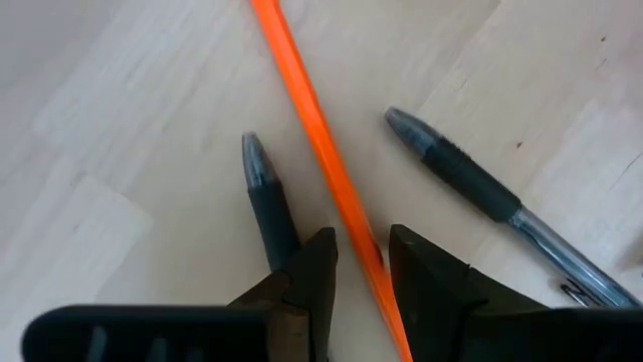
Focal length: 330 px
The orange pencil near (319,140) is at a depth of 10.4 centimetres.
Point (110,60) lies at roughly 9.9 centimetres from the camera.
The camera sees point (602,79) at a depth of 11.7 centimetres.
